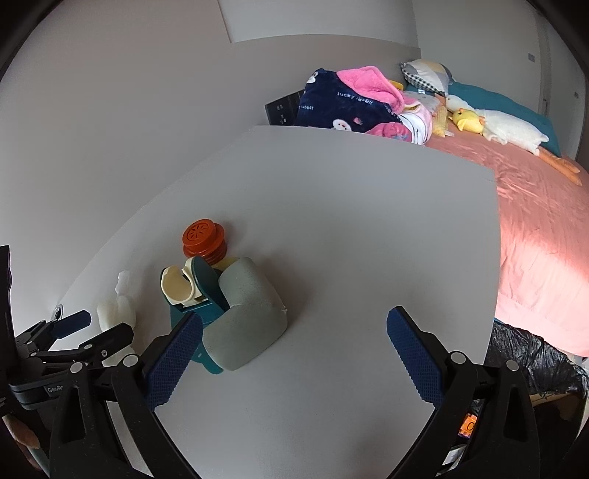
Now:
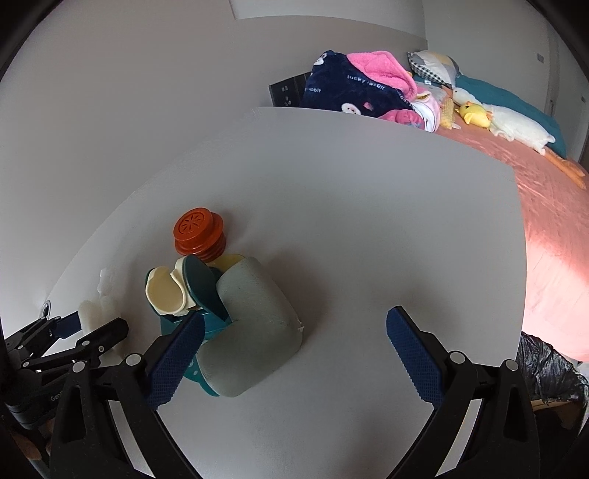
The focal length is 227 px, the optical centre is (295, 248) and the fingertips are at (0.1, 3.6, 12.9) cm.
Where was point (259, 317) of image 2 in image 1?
[251, 302]
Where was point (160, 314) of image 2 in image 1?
[172, 303]
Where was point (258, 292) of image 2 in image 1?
[250, 283]
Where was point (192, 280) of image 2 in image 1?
[199, 275]
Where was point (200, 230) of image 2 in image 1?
[205, 237]
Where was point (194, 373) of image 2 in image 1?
[199, 355]
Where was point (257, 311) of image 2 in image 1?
[250, 297]
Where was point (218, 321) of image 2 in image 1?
[219, 310]
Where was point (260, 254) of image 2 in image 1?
[255, 256]
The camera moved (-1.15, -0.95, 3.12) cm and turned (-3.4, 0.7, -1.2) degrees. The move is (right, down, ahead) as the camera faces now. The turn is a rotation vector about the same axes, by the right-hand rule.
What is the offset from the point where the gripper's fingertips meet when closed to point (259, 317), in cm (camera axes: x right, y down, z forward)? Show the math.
In image 1: (251, 302)
Lens distortion: small
With the camera's turn undone = (251, 302) rotated by (3.4, -0.7, 1.2) degrees = (248, 287)
Parallax in y = 287 - 317 = -30 px
Pixels from centre = 287 - 248 = 39 px
Depth = (focal length × move down - pixels from centre × move ahead) / parallax = (227 × (-0.95) - 39 × 3.12) / (-30) = (-215.65 - 121.68) / (-30) = -337.33 / (-30) = 11.2 cm
Right of the camera ≈ -1.8 cm
Down from the camera ≈ 3.6 cm
From the fingertips = (right, down, depth) - fingertips = (-1.8, 3.6, 11.2) - (0.1, 3.6, 12.9) = (-1.9, 0.0, -1.7) cm
Would closing now pinch that exact spot? yes
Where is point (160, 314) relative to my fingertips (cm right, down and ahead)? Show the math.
In image 1: (172, 303)
Lens distortion: too large to triangulate
Depth by eye ≈ 11.3 cm
Right of the camera ≈ -8.0 cm
Down from the camera ≈ 3.9 cm
From the fingertips = (right, down, depth) - fingertips = (-8.0, 3.9, 11.3) - (0.1, 3.6, 12.9) = (-8.1, 0.3, -1.6) cm
Would closing now pinch that exact spot? no
